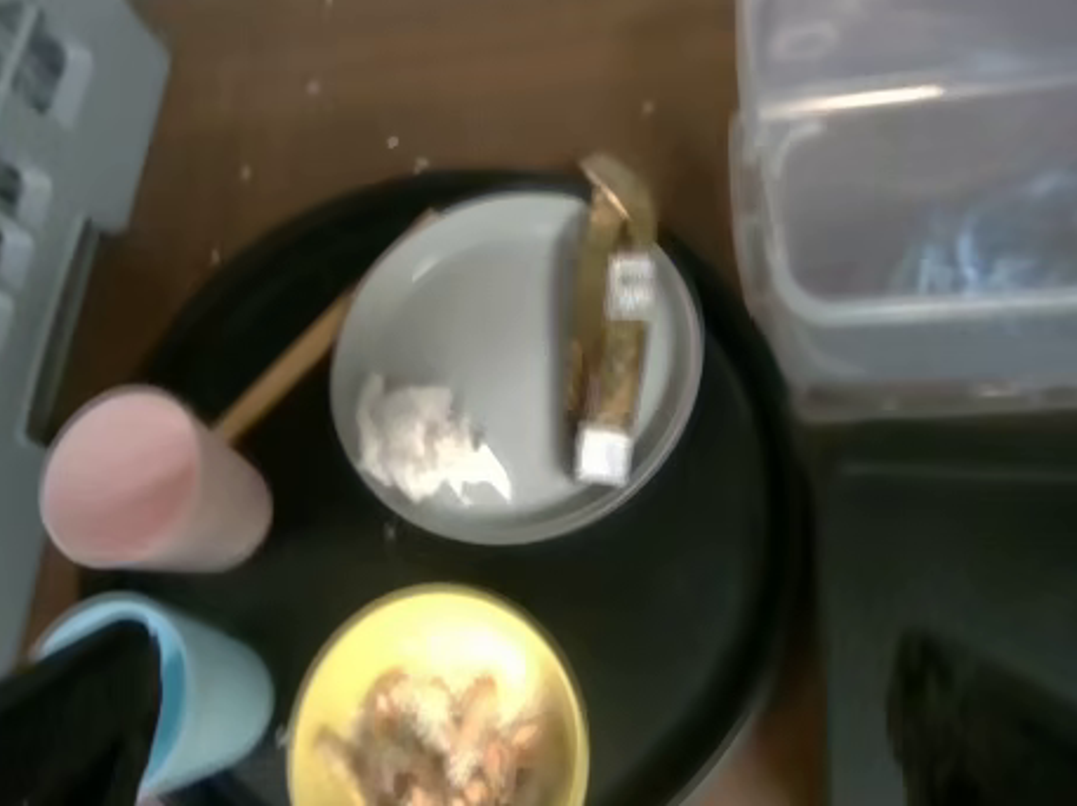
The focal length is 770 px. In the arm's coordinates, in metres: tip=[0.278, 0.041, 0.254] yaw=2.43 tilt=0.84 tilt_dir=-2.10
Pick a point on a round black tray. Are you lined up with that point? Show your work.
Round black tray: at (658, 590)
Where the gripper would land, going straight down: (642, 685)
Gap right in the picture ≈ 0.009 m
Gap up in the picture ≈ 0.040 m
Picture right, in the arm's axes = (cos(yaw), sin(yaw)) = (cos(2.43), sin(2.43)) = (-0.757, 0.653)
Picture up, in the arm's axes = (-sin(yaw), cos(yaw)) = (-0.653, -0.757)
Move = gap right × picture right + gap up × picture up = 0.009 × (-0.757, 0.653) + 0.040 × (-0.653, -0.757) = (-0.033, -0.024) m
New position = tip + move = (0.278, 0.041) + (-0.033, -0.024) = (0.245, 0.017) m
Length of the move = √((-0.033)² + (-0.024)²) = 0.041 m
Lined up (within 0.02 m)? 0.041 ≥ 0.02, so no
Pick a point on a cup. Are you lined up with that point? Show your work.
Cup: at (156, 453)
Where the gripper would land, going straight down: (642, 685)
Gap right in the picture ≈ -0.212 m
Gap up in the picture ≈ 0.097 m
Picture right, in the arm's axes = (cos(yaw), sin(yaw)) = (cos(2.43), sin(2.43)) = (-0.757, 0.653)
Picture up, in the arm's axes = (-sin(yaw), cos(yaw)) = (-0.653, -0.757)
Move = gap right × picture right + gap up × picture up = -0.212 × (-0.757, 0.653) + 0.097 × (-0.653, -0.757) = (0.097, -0.212) m
New position = tip + move = (0.278, 0.041) + (0.097, -0.212) = (0.375, -0.171) m
Length of the move = √(0.097² + (-0.212)²) = 0.233 m
Lined up (within 0.02 m)? 0.233 ≥ 0.02, so no
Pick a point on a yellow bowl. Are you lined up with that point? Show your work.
Yellow bowl: at (444, 630)
Where the gripper would land, going straight down: (642, 685)
Gap right in the picture ≈ -0.083 m
Gap up in the picture ≈ 0.022 m
Picture right, in the arm's axes = (cos(yaw), sin(yaw)) = (cos(2.43), sin(2.43)) = (-0.757, 0.653)
Picture up, in the arm's axes = (-sin(yaw), cos(yaw)) = (-0.653, -0.757)
Move = gap right × picture right + gap up × picture up = -0.083 × (-0.757, 0.653) + 0.022 × (-0.653, -0.757) = (0.048, -0.071) m
New position = tip + move = (0.278, 0.041) + (0.048, -0.071) = (0.326, -0.030) m
Length of the move = √(0.048² + (-0.071)²) = 0.086 m
Lined up (within 0.02 m)? 0.086 ≥ 0.02, so no
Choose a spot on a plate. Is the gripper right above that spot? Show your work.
Plate: at (460, 314)
Where the gripper would land, going straight down: (642, 685)
Gap right in the picture ≈ -0.088 m
Gap up in the picture ≈ 0.188 m
Picture right, in the arm's axes = (cos(yaw), sin(yaw)) = (cos(2.43), sin(2.43)) = (-0.757, 0.653)
Picture up, in the arm's axes = (-sin(yaw), cos(yaw)) = (-0.653, -0.757)
Move = gap right × picture right + gap up × picture up = -0.088 × (-0.757, 0.653) + 0.188 × (-0.653, -0.757) = (-0.056, -0.200) m
New position = tip + move = (0.278, 0.041) + (-0.056, -0.200) = (0.222, -0.159) m
Length of the move = √((-0.056)² + (-0.200)²) = 0.208 m
Lined up (within 0.02 m)? 0.208 ≥ 0.02, so no
